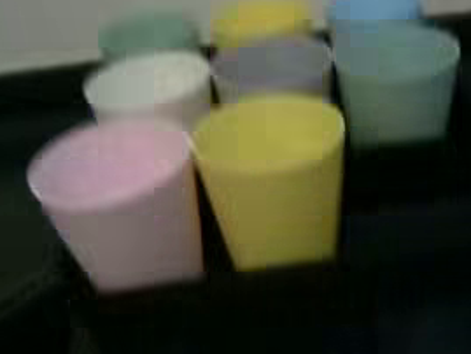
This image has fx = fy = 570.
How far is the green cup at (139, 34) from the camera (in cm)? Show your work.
Real span ≈ 8.0 cm
Edges: (98, 40), (197, 28)
Span in pixels = √((197 - 98)² + (40 - 28)²) = 100 px
Distance from the camera = focal length · real span / span in pixels = 570 · 8.0 / 100 = 45.6 cm
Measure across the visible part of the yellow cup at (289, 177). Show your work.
Real span ≈ 6.3 cm
Edges: (206, 189), (342, 171)
Span in pixels = √((342 - 206)² + (189 - 171)²) = 137 px
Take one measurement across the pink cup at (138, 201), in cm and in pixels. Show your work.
Real span ≈ 6.5 cm
Edges: (50, 217), (195, 192)
Span in pixels = √((195 - 50)² + (217 - 192)²) = 147 px
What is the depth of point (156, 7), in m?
0.53
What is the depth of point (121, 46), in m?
0.46
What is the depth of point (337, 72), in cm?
37.5
